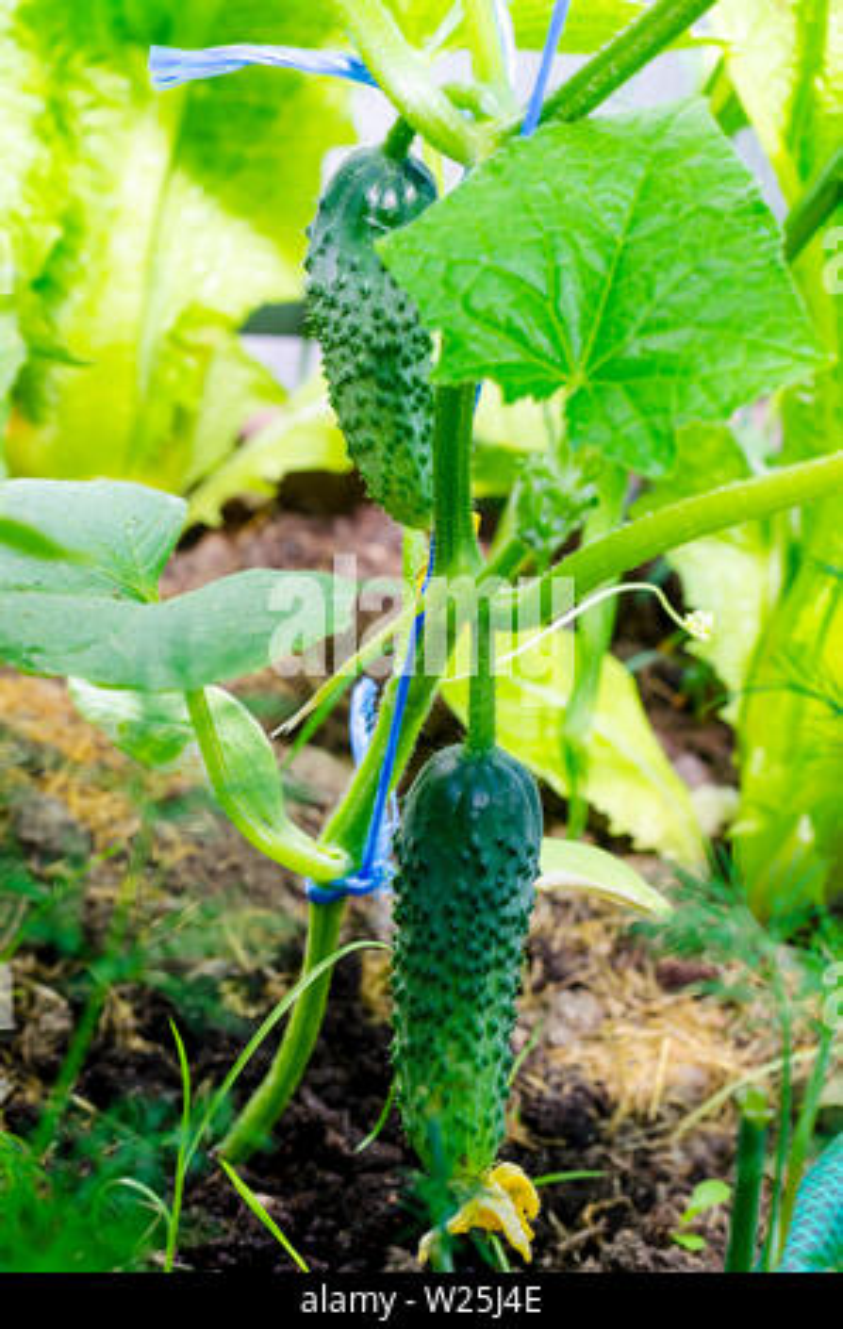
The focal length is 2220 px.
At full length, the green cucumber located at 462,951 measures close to 0.11 m.
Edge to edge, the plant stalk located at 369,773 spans 0.01 m.
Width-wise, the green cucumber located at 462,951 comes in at 0.03 m.
